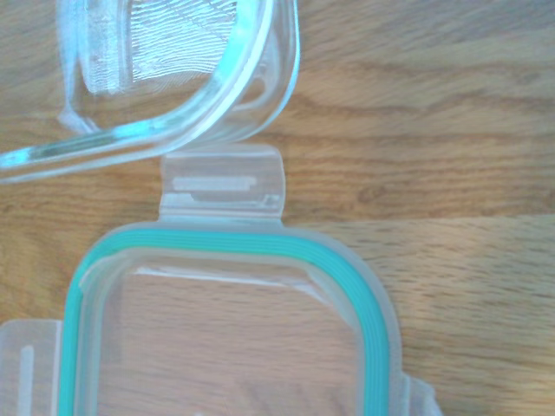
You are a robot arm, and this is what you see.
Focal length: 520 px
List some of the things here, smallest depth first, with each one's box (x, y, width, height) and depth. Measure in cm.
clear plastic container lid: [0, 145, 441, 271]; 17.9 cm
clear plastic container lid: [0, 0, 299, 183]; 21.2 cm

